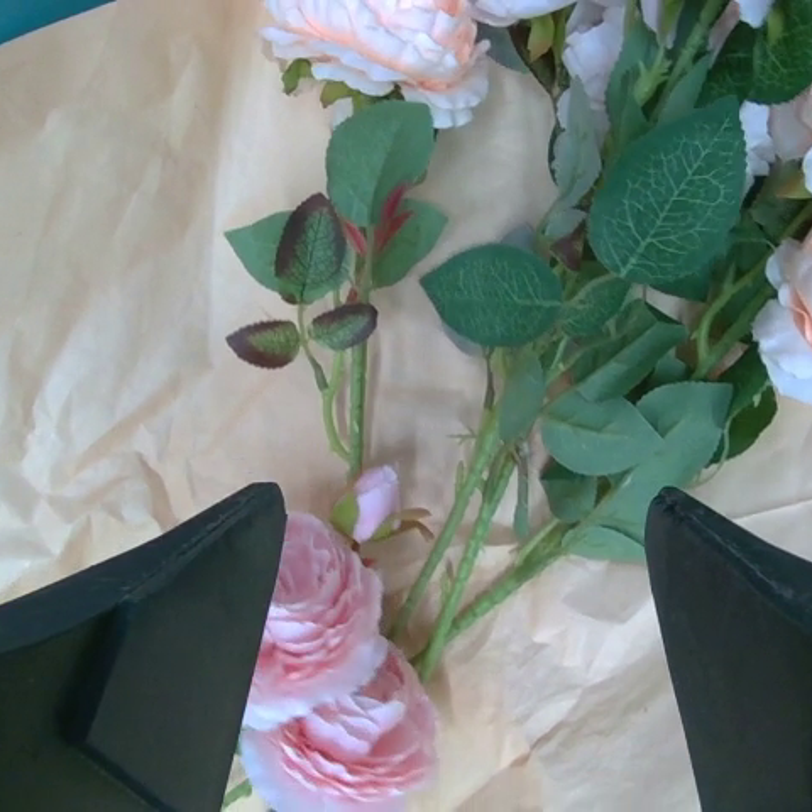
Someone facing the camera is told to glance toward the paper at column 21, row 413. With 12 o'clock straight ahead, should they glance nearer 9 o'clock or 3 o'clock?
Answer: 3 o'clock.
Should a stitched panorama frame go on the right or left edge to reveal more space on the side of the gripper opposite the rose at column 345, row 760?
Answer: Right.
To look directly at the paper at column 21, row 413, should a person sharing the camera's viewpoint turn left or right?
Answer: Left.
